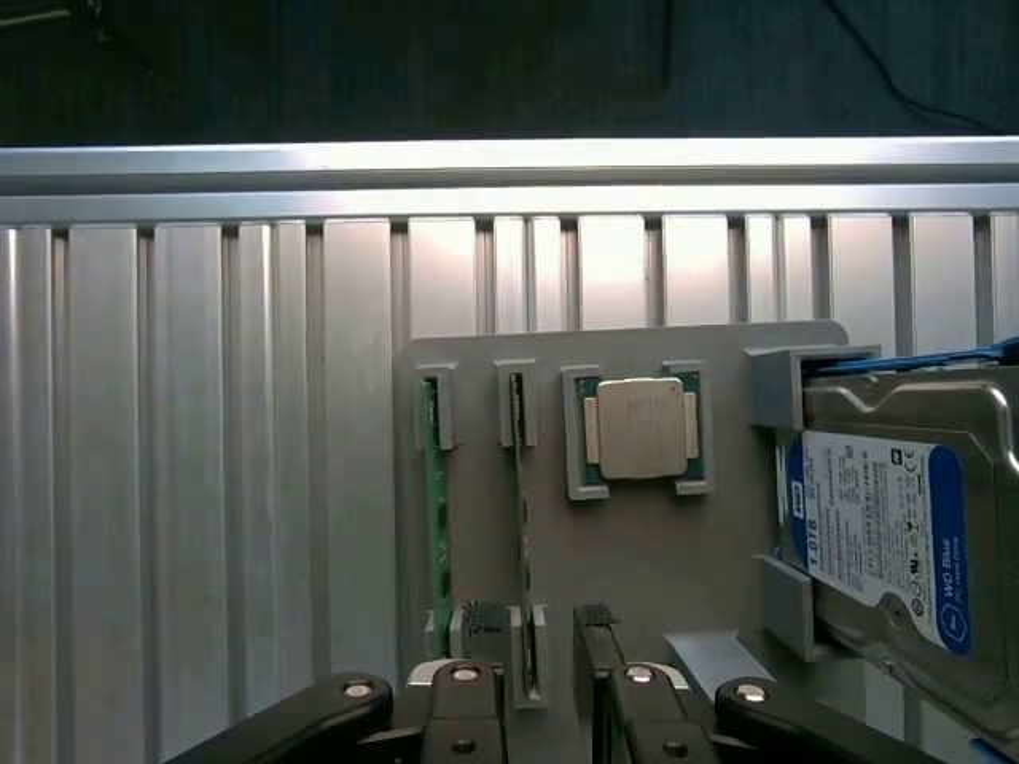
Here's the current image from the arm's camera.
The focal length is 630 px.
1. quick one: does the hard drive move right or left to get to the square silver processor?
Left
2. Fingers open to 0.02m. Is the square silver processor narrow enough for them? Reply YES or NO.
NO
